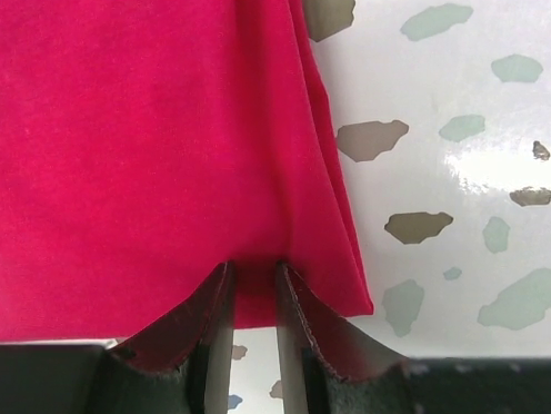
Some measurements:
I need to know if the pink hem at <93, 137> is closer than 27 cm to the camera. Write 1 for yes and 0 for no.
1
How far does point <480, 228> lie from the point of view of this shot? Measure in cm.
13.1 cm
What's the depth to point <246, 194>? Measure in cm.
13.8 cm
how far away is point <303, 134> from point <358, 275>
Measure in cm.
4.9 cm
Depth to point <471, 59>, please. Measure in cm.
11.6 cm
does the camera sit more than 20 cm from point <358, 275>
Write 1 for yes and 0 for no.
0
